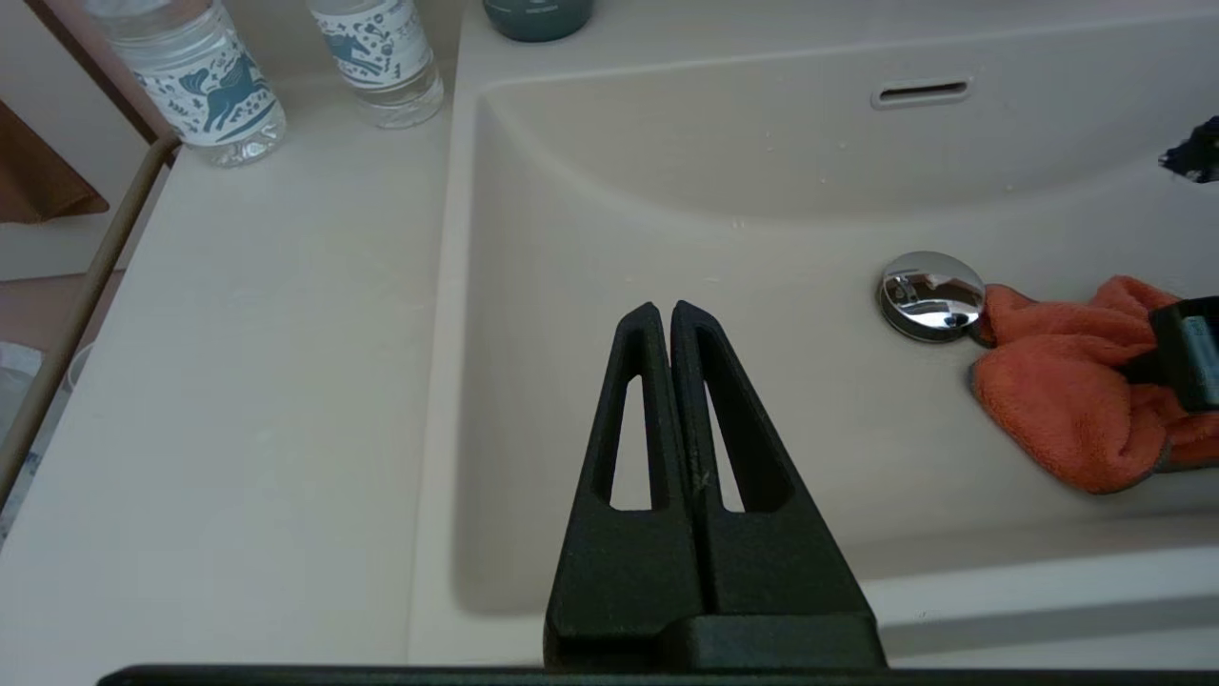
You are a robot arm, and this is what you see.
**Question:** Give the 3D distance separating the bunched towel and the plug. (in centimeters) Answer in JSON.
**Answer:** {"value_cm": 9.9}

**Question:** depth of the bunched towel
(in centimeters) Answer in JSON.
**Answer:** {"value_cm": 35.1}

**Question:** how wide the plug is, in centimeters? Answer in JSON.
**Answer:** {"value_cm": 6.8}

